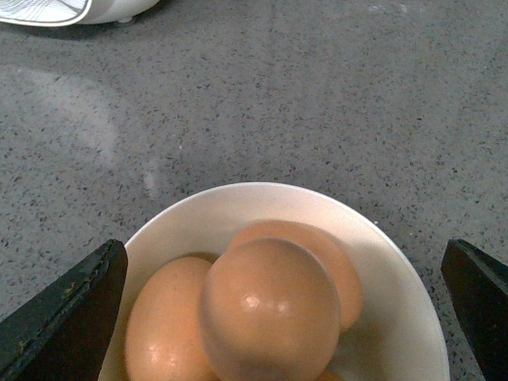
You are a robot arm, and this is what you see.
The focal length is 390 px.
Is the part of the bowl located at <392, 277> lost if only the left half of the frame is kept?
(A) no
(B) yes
B

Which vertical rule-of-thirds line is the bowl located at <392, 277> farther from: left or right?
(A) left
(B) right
A

